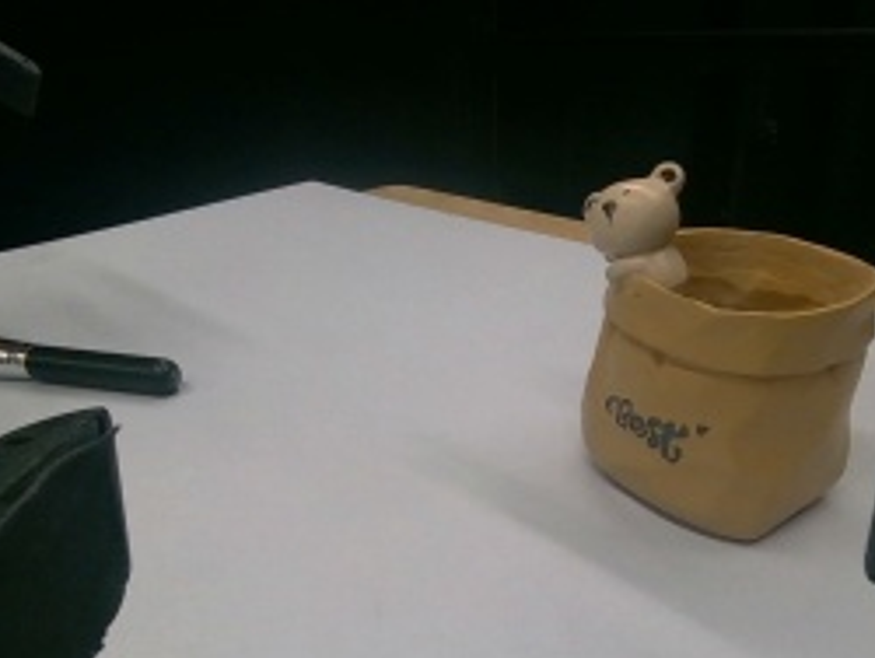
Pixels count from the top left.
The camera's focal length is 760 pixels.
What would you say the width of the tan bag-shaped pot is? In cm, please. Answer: 7.5
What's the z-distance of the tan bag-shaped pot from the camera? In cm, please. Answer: 21.4
